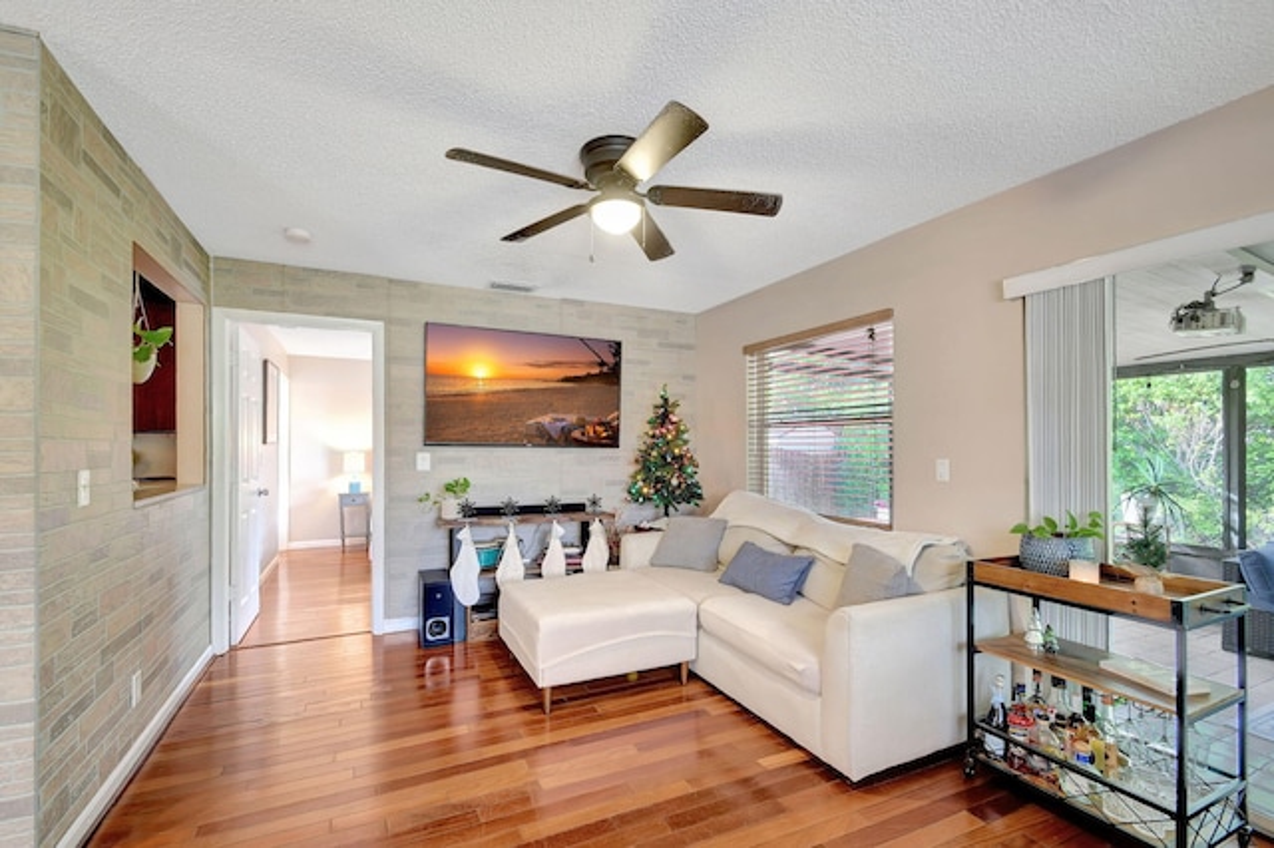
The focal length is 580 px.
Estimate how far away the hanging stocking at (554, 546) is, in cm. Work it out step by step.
Edges: (554, 520), (554, 577)
Actual size ≈ 40.6 cm
Apparent size = 577 − 520 = 57 px
Depth = focal length × actual size / apparent size = 580 × 40.6 / 57 = 413.1 cm
